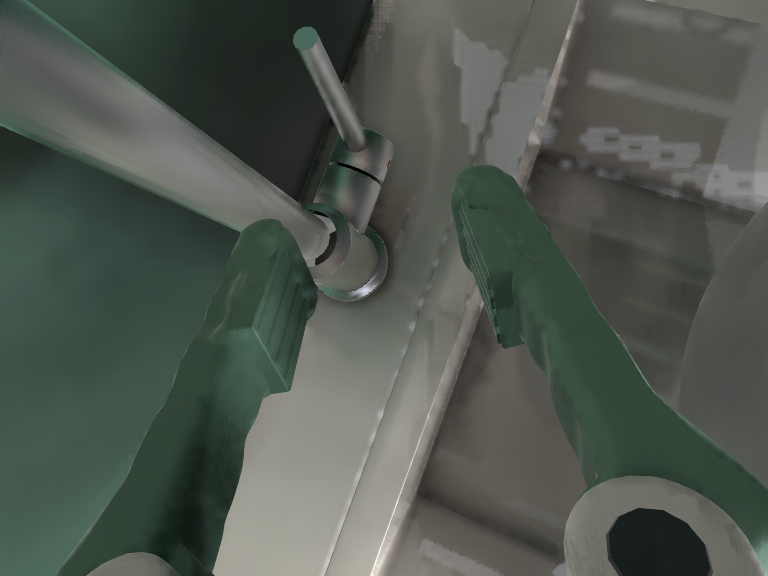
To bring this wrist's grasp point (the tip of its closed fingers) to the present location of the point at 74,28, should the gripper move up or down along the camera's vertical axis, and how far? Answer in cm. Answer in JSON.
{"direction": "up", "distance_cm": 7.2}

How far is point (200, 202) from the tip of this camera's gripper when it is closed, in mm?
58

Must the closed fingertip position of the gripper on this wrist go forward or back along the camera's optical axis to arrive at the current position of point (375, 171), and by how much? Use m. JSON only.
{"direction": "forward", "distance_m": 0.145}

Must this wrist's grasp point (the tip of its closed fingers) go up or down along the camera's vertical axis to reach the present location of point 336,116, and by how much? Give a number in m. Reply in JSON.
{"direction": "up", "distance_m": 0.070}

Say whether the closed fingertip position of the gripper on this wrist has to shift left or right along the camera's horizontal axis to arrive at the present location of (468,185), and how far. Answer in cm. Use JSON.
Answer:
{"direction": "right", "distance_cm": 2.1}

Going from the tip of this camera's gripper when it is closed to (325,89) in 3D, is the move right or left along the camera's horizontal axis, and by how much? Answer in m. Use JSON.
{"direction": "left", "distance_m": 0.024}

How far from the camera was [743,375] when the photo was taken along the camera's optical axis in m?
0.21

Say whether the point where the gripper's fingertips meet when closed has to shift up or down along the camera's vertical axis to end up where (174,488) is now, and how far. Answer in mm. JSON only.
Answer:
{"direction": "down", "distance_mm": 43}

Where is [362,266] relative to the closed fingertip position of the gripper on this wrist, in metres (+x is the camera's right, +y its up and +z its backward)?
(-0.012, 0.001, -0.161)

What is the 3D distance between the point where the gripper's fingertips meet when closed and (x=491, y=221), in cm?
3.6

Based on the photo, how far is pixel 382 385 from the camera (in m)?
0.33

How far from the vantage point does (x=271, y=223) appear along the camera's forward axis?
0.418ft

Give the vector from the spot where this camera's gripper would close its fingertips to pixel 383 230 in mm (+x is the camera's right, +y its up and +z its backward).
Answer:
(1, 27, -203)

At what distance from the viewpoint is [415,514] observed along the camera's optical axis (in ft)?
1.76

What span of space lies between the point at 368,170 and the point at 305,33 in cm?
9.5

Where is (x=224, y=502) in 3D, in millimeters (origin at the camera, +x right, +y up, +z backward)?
(-29, -38, -90)

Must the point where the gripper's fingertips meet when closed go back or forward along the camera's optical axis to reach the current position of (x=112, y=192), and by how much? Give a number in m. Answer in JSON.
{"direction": "forward", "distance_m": 0.064}

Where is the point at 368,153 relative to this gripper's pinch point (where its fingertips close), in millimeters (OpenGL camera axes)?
(-7, 62, -142)
